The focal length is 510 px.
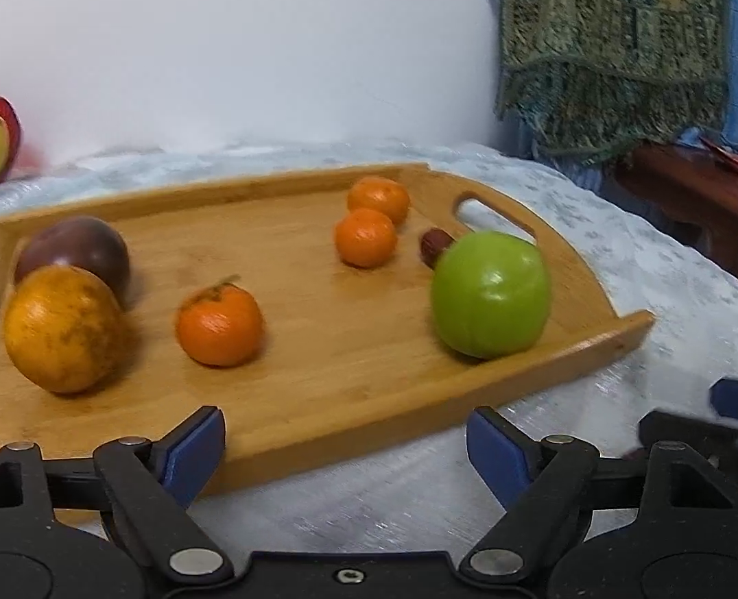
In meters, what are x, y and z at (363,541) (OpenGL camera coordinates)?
(-0.001, -0.087, -0.169)

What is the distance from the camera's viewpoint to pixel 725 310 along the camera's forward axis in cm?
34.1

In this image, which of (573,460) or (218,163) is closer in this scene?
(573,460)

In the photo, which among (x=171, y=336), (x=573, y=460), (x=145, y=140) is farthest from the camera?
(x=145, y=140)

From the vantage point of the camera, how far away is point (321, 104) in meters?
0.709

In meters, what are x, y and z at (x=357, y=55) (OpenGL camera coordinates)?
(-0.014, 0.357, -0.690)

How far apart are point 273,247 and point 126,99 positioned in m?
0.441

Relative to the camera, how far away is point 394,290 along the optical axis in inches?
11.51

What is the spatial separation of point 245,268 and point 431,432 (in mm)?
155

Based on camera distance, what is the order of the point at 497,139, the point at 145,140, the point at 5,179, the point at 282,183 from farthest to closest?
the point at 497,139 → the point at 145,140 → the point at 5,179 → the point at 282,183

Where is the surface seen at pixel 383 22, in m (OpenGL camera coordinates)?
(0.024, 0.407, -0.677)

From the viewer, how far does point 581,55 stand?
2.113ft

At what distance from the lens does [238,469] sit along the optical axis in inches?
6.57

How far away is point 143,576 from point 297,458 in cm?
12.5

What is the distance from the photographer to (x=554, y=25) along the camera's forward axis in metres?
0.640

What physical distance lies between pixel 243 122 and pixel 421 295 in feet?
1.651

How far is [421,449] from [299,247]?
0.555ft

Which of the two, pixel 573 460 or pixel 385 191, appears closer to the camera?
pixel 573 460

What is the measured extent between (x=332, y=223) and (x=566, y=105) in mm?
498

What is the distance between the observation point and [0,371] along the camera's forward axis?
0.200 meters

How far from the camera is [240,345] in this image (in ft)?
0.715

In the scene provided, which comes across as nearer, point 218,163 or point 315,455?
point 315,455

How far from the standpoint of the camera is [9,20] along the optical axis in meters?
0.463
